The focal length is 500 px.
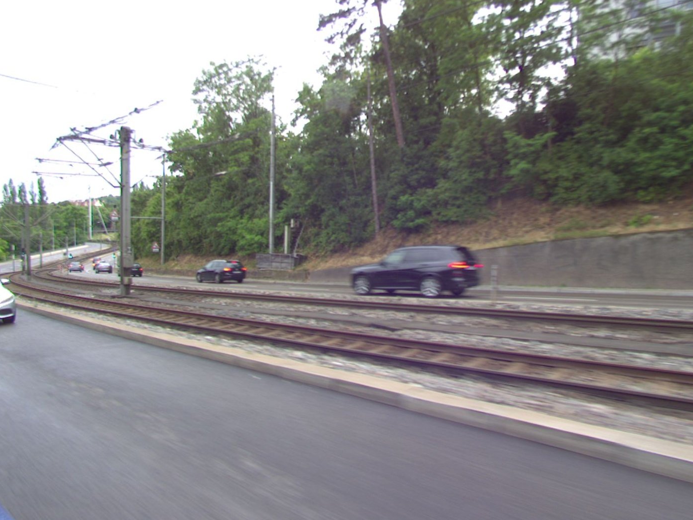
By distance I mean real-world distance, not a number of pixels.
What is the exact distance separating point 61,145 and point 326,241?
15.6 metres

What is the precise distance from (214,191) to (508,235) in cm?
2671

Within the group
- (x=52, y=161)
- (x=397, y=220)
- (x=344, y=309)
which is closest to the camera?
(x=344, y=309)

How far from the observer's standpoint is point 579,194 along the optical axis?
2160cm

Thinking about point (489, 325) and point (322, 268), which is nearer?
point (489, 325)

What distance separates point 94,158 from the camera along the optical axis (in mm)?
20538

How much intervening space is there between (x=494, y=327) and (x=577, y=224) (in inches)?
518

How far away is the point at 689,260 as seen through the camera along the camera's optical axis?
16.7m

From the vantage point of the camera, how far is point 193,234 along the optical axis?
46123 mm

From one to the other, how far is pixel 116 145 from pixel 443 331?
56.4 ft

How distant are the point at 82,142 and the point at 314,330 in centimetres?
1491

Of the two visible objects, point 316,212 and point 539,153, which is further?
point 316,212

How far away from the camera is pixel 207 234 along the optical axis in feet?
132

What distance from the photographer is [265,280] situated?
34210 mm

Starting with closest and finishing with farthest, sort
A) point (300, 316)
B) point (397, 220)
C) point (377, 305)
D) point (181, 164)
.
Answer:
1. point (300, 316)
2. point (377, 305)
3. point (397, 220)
4. point (181, 164)

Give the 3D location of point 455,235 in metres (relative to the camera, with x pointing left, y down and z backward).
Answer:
(-5.57, -1.23, -25.12)

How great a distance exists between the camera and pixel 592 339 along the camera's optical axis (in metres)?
8.19

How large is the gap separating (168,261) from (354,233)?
110 ft

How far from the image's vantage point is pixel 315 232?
110 feet

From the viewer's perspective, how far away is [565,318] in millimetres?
10884

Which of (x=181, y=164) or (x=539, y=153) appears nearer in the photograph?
(x=539, y=153)

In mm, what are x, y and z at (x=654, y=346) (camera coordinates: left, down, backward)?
(-4891, 1326, -7660)

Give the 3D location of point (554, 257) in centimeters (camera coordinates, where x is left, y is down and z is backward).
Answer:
(-845, -11, -1979)
